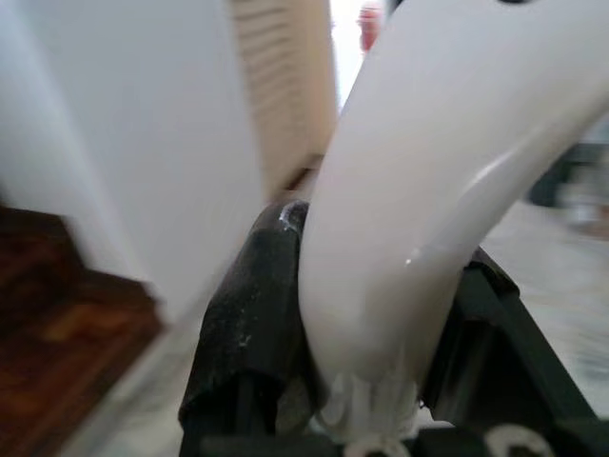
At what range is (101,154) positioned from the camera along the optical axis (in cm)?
79.6

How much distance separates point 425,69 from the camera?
0.260 feet

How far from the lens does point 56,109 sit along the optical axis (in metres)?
0.745

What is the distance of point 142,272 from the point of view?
893mm

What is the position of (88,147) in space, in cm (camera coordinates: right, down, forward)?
(-43.6, -15.9, 77.8)

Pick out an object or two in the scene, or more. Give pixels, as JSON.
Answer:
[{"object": "dustpan handle", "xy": [409, 219]}]

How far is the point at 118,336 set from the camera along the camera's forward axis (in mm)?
855

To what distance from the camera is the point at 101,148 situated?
796mm

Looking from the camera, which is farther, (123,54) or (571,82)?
(123,54)

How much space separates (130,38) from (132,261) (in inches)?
18.89

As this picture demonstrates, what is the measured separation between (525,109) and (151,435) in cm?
98.4

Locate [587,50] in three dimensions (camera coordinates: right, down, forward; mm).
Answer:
(49, -30, 67)

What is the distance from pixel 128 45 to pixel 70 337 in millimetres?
648

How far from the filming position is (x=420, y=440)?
8.8cm

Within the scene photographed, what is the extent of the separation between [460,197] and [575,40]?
33 mm

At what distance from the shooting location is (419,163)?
81 mm

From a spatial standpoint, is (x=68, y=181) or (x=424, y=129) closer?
(x=424, y=129)
